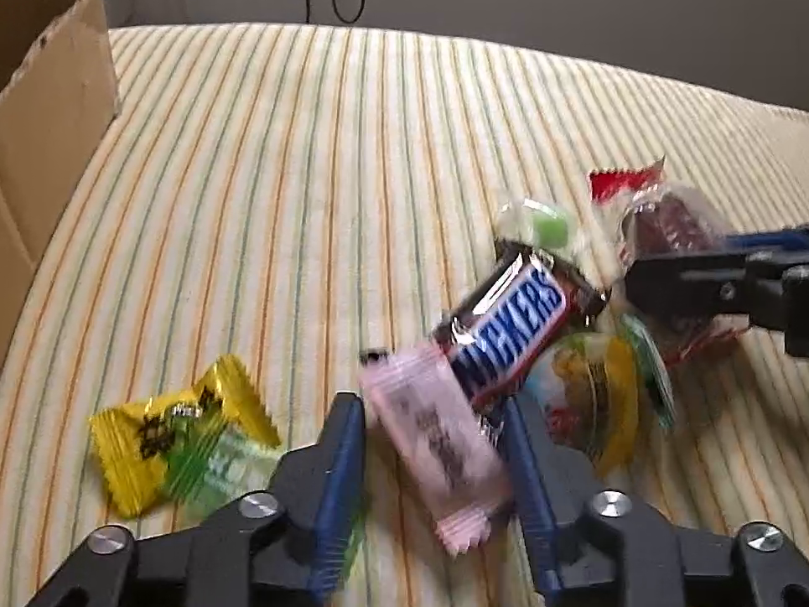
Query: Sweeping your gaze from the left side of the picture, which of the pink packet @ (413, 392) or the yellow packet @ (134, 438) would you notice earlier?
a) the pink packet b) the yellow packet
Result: b
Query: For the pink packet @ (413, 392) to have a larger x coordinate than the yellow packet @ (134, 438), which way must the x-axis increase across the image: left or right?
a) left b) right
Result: b
